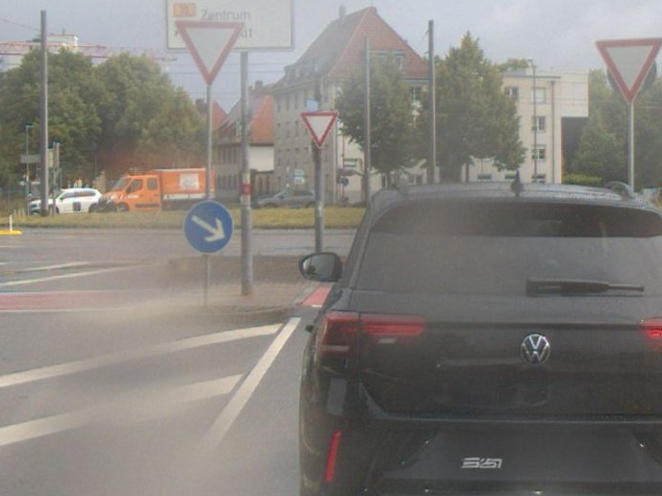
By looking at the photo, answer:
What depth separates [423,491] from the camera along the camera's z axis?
5682mm

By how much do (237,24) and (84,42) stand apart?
4537 mm

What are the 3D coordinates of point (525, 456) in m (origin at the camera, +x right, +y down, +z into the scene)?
(0.71, 0.72, 5.62)

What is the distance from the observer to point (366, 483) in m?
5.72

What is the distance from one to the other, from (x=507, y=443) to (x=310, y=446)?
28.4 inches

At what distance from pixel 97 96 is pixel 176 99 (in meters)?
0.90

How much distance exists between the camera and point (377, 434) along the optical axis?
573 centimetres

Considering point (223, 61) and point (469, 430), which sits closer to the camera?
point (469, 430)

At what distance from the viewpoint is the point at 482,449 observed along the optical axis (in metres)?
5.65

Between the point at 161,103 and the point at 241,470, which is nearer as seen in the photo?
the point at 241,470

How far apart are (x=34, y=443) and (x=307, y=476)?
14.3 ft

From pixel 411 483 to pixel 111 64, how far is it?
1722 centimetres

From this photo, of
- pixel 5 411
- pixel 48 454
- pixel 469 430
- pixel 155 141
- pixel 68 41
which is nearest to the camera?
pixel 469 430

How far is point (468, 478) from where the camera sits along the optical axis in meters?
5.64

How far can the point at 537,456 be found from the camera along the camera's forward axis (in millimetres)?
5627

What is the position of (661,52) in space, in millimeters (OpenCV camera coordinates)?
(3848, -2170, 17865)

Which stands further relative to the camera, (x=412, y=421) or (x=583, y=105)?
(x=583, y=105)

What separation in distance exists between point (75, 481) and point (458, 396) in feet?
11.1

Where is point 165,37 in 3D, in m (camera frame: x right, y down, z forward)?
(-2.31, -2.80, 21.84)

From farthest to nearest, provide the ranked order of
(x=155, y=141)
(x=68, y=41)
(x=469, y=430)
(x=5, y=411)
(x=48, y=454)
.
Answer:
(x=68, y=41), (x=155, y=141), (x=5, y=411), (x=48, y=454), (x=469, y=430)

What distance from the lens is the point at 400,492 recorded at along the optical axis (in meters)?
5.68

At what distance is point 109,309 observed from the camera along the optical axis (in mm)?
21845

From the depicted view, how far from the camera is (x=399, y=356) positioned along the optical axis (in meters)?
5.76
